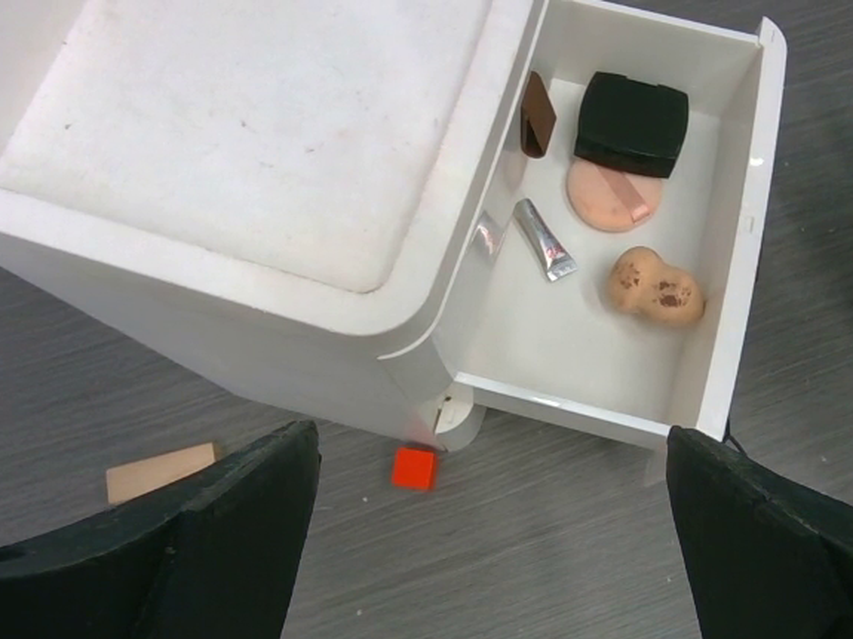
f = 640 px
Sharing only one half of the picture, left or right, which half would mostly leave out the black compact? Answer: Left.
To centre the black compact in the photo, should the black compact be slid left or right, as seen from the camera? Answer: Left.
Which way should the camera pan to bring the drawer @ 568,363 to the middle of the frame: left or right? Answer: Right.
